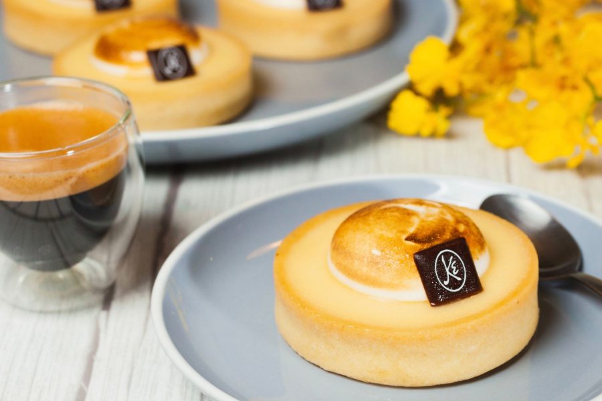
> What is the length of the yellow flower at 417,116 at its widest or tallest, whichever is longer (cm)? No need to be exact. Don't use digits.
three centimetres
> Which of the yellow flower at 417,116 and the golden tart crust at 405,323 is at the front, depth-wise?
the golden tart crust
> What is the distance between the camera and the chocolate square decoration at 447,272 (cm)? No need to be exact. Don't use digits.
thirty-six centimetres
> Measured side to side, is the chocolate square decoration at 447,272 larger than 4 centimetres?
no
